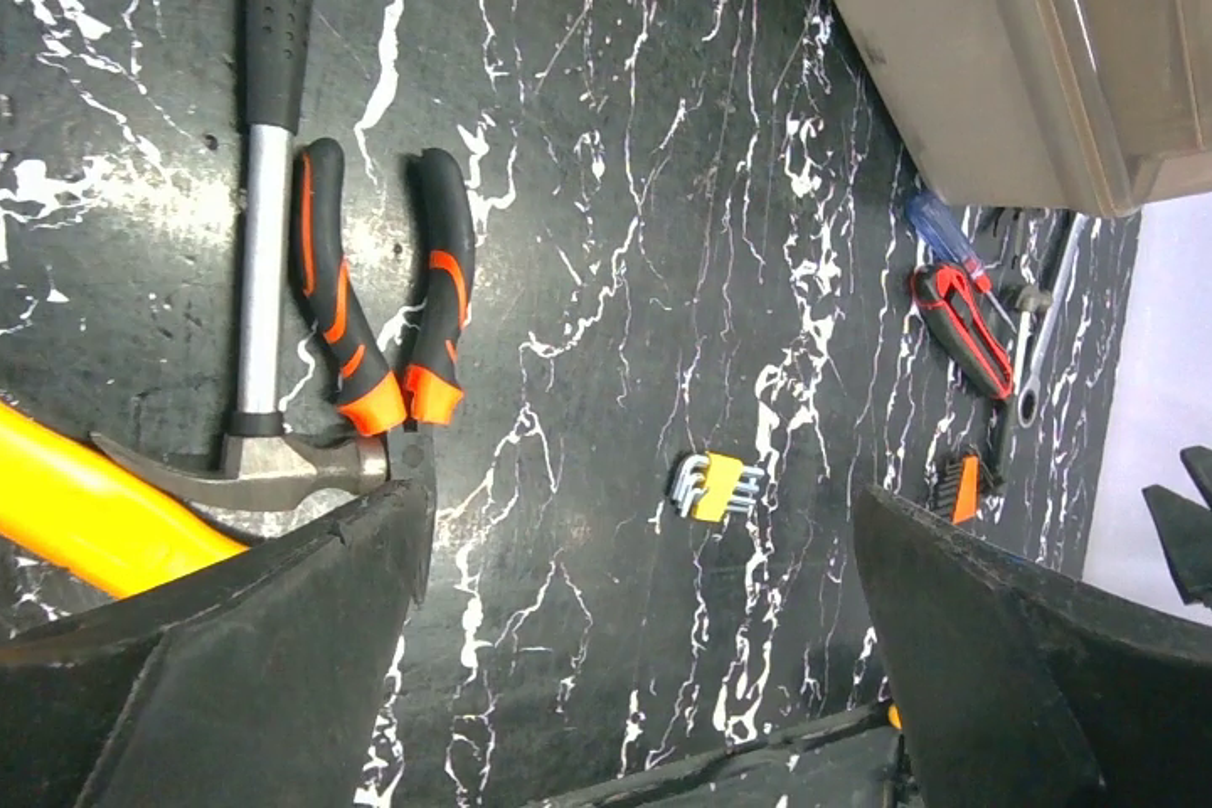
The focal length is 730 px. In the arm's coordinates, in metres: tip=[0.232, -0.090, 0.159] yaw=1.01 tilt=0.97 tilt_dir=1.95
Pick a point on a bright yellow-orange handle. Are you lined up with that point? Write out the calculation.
Bright yellow-orange handle: at (64, 497)
Spot straight below the gripper: (389, 420)
Error right in the image ≈ -0.089 m
Error up in the image ≈ -0.011 m
Image right, in the arm's axes = (cos(yaw), sin(yaw)) = (cos(1.01), sin(1.01)) = (0.532, 0.847)
Image up, in the arm's axes = (-sin(yaw), cos(yaw)) = (-0.847, 0.532)
Move = error right × image right + error up × image up = -0.089 × (0.532, 0.847) + (-0.011) × (-0.847, 0.532) = (-0.038, -0.081) m
Target = tip + move = (0.232, -0.090) + (-0.038, -0.081) = (0.194, -0.171) m
Distance to move = √((-0.038)² + (-0.081)²) = 0.089 m
Lined up (within 0.02 m)? 0.089 ≥ 0.02, so no
